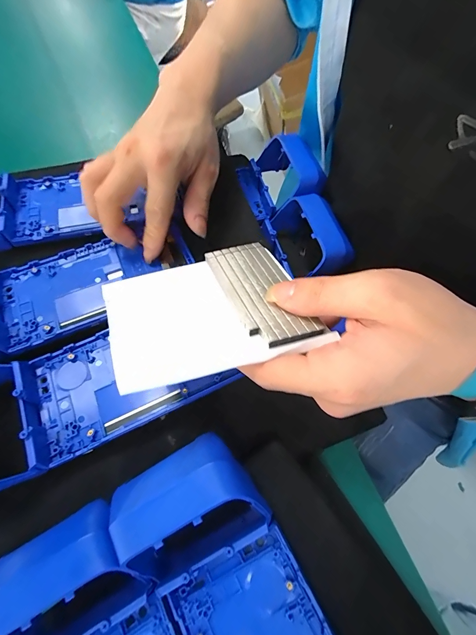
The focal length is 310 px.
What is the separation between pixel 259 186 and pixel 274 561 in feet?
1.113

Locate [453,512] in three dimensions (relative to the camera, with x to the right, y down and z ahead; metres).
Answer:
(0.699, 0.633, 1.011)

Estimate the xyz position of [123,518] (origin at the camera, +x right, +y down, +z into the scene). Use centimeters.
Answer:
(-6.4, 11.2, 17.4)

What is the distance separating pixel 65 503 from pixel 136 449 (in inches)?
2.06

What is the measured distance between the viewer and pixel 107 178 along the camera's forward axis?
245 millimetres

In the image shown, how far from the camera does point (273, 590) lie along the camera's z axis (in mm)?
183

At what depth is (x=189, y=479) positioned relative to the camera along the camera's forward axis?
174 millimetres

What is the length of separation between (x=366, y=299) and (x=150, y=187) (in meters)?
0.187

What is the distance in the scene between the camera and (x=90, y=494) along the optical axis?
206mm

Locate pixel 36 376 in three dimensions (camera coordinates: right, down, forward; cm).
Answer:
(-15.3, 4.4, 23.7)

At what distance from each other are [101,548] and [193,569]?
55mm

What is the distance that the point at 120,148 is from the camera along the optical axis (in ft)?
0.809

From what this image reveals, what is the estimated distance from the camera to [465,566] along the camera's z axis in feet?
2.885

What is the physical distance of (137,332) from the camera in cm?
17.4

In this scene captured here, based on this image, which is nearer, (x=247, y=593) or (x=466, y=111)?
(x=466, y=111)

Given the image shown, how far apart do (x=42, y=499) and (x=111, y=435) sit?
0.190 feet

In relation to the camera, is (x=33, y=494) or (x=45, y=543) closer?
(x=45, y=543)

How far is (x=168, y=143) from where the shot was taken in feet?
0.789

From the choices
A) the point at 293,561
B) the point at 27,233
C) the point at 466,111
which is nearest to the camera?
the point at 466,111

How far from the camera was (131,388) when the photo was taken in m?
0.147

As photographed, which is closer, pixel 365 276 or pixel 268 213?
pixel 365 276

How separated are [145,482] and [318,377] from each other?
11.8 cm

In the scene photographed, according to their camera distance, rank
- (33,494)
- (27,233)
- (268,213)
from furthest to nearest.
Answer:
(268,213), (27,233), (33,494)
